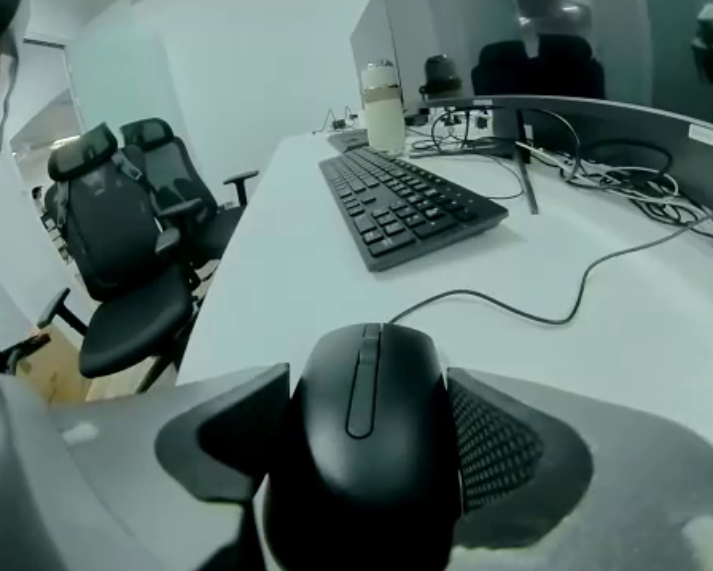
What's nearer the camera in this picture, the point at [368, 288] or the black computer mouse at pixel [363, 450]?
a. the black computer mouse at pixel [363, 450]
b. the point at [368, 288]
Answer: a
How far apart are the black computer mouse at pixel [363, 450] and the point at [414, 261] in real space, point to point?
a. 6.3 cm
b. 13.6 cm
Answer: b
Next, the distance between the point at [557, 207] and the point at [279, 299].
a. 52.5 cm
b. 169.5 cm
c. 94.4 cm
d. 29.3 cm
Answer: d
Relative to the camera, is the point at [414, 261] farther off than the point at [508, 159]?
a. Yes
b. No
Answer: b
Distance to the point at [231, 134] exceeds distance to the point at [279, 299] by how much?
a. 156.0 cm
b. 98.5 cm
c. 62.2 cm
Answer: a
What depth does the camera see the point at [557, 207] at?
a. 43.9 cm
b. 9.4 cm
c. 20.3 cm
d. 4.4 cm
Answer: c
